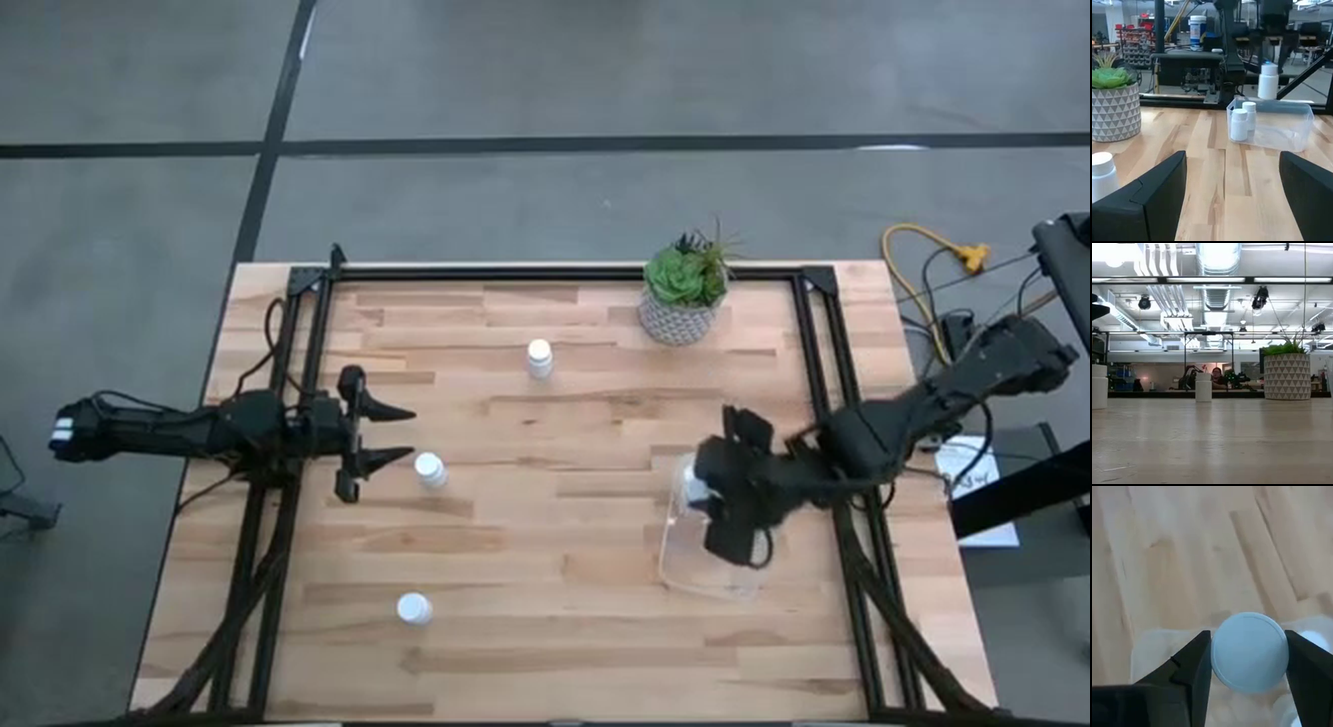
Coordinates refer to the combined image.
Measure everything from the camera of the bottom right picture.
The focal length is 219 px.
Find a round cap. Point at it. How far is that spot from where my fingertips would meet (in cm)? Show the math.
Where the fingertips would meet: at (1252, 642), depth ≈ 10.9 cm
Round cap: at (1250, 652), depth ≈ 9.4 cm
Forward = object depth - fingertip depth = 9.4 - 10.9 = -1.5 cm
Right of the fingertips ≈ -0.2 cm
Down from the fingertips ≈ 0.2 cm
Distance = √(forward² + right² + down²) = √((-1.5)² + (-0.2)² + 0.2²) = 1.5 cm
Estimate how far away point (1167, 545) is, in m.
0.308
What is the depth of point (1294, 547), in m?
0.293
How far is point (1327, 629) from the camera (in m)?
0.276
